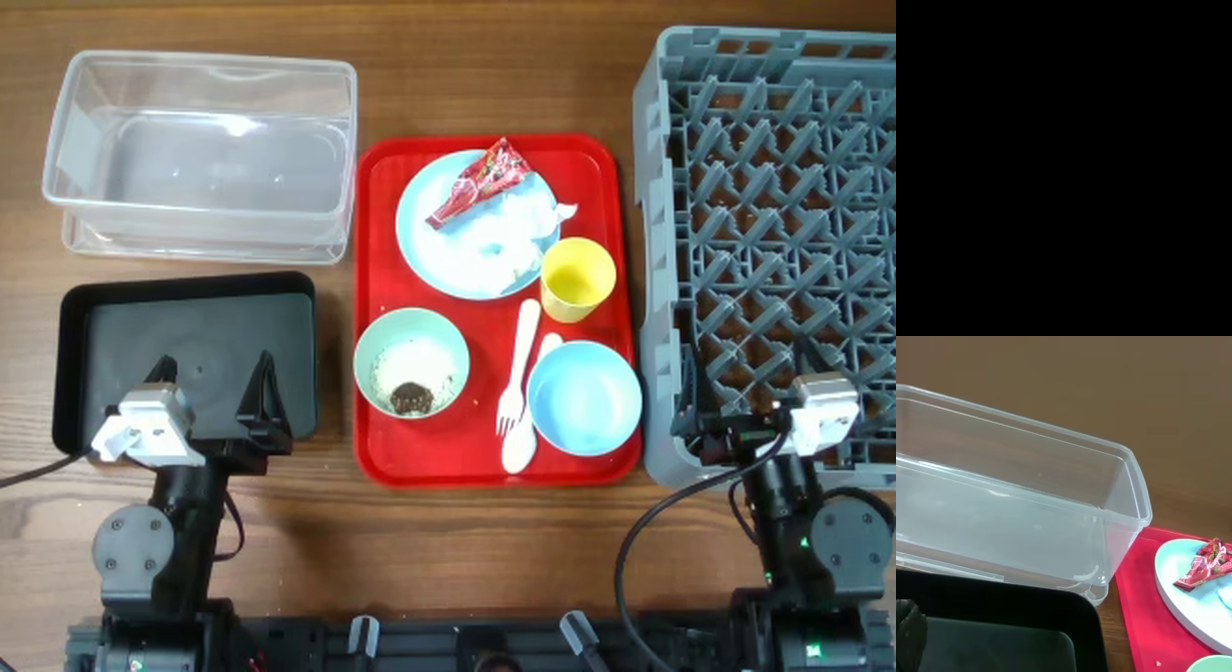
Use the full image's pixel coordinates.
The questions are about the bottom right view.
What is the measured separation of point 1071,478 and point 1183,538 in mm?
187

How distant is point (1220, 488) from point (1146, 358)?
1.018 feet

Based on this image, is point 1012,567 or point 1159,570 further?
point 1159,570

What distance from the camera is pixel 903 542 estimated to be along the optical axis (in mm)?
325

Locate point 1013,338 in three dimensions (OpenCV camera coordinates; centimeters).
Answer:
(-7.8, -25.8, 51.0)

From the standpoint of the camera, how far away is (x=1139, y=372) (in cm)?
53.9

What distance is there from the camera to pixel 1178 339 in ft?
1.682

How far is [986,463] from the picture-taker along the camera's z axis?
1.492 feet

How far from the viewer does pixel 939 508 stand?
294 mm

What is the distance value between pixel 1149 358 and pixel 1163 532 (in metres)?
0.288

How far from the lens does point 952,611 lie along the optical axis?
27.3 centimetres

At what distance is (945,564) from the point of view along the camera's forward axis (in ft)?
1.051

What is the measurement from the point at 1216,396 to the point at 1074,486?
1.046ft

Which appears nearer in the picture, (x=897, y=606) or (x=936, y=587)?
(x=897, y=606)

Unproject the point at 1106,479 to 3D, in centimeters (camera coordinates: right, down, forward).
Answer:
(5.9, -3.4, 45.3)

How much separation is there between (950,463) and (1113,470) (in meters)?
0.223

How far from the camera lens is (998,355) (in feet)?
1.719

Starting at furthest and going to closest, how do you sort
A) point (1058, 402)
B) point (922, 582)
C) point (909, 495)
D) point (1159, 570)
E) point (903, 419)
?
point (1058, 402), point (903, 419), point (1159, 570), point (909, 495), point (922, 582)

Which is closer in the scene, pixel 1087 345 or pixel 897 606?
pixel 897 606

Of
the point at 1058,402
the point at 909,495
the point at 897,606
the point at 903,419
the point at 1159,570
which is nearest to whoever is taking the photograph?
the point at 897,606

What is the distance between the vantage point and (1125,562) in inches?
15.82

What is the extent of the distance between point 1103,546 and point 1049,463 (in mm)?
182

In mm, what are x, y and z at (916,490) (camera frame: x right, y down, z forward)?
(-125, -11, 284)
